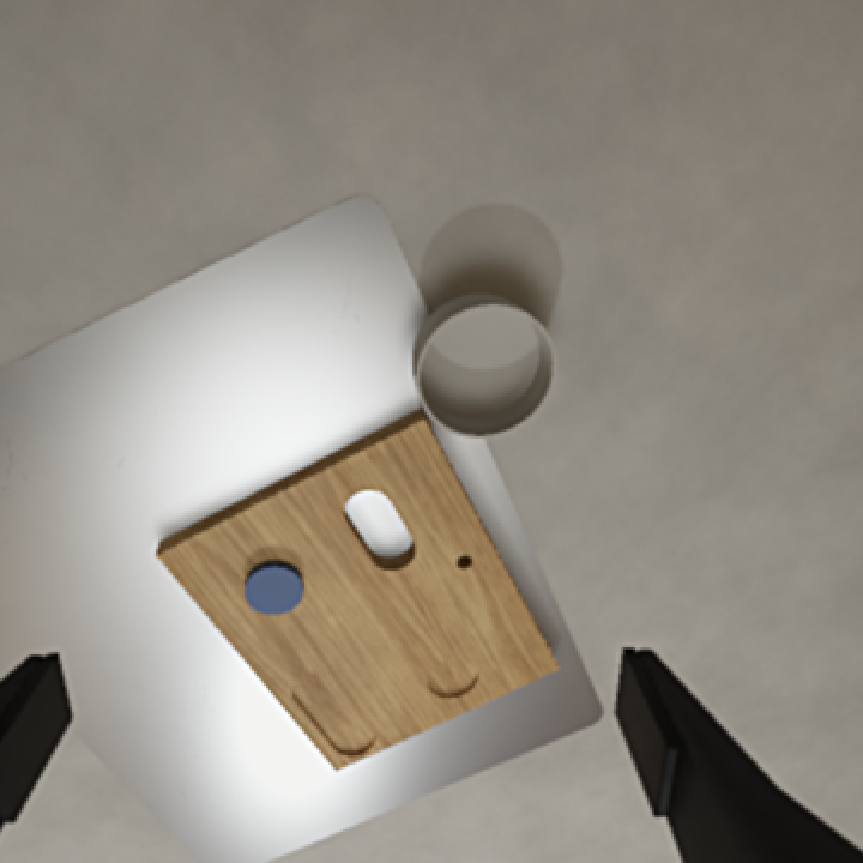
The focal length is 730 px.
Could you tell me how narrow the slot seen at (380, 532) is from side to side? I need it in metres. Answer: ~0.024 m
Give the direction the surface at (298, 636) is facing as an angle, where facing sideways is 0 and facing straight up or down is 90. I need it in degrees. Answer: ~90°
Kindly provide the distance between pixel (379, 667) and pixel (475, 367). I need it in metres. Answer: ~0.180 m
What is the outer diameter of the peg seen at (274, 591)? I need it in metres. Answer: ~0.030 m
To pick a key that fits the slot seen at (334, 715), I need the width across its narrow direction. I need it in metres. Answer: ~0.025 m
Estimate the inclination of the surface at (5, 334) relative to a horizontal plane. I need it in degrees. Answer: ~0°
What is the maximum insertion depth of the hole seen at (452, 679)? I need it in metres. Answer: ~0.003 m
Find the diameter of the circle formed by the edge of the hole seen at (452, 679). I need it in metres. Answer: ~0.029 m
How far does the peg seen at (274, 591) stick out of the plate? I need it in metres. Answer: ~0.007 m
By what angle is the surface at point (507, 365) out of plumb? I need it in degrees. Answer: ~90°
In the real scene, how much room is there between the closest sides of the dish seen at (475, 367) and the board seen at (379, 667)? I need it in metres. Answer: ~0.004 m
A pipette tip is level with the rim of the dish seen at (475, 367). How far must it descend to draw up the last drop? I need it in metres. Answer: ~0.018 m
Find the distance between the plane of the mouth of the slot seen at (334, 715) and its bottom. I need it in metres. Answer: ~0.003 m
